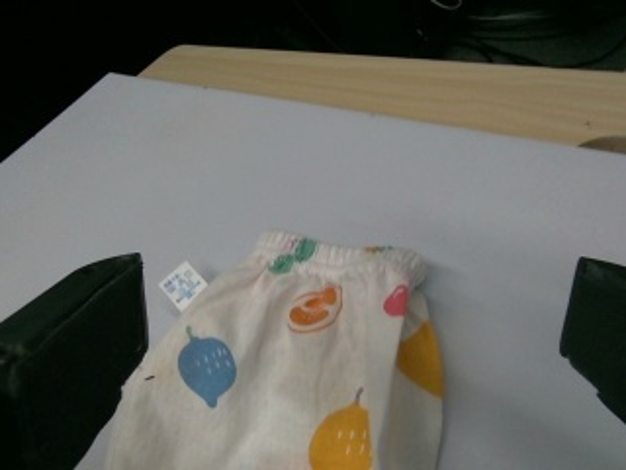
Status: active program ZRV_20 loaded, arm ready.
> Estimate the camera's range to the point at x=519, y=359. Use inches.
It's roughly 6.8 inches from the lens.
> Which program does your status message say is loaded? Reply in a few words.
Program ZRV_20
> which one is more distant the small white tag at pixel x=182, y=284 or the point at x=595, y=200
The small white tag at pixel x=182, y=284 lies farther out.
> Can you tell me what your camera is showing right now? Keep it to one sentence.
A pale piece of fabric with a fruit print and a gathered edge lies on a light-coloured surface between two dark gripper jaws, with a small white patterned tag beside it.
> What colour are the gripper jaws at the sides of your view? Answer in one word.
Black
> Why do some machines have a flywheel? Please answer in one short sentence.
A flywheel stores rotational energy and helps keep a machine's speed steady.
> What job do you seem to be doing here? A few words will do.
Handling a piece of clothing or fabric
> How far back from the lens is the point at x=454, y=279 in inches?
Depth: 8.0 inches.
